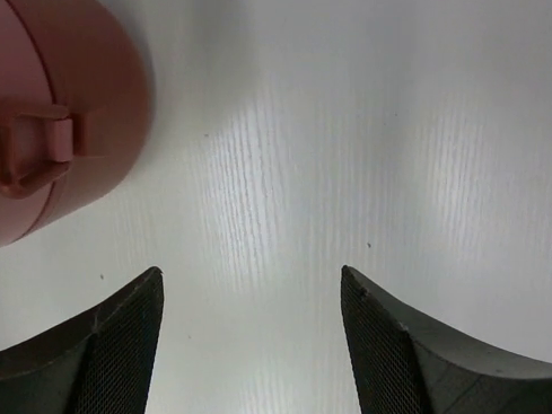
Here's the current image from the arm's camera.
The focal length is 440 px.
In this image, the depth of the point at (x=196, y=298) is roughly 31.8 cm.
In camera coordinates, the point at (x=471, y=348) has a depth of 8.3 cm.
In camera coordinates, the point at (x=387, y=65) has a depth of 24.2 cm.
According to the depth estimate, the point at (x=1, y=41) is 16.0 cm from the camera.
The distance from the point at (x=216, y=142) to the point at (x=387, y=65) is 11.0 cm.
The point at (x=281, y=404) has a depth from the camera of 33.0 cm.
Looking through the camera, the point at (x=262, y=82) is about 26.0 cm away.
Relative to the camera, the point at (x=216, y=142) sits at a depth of 27.8 cm.
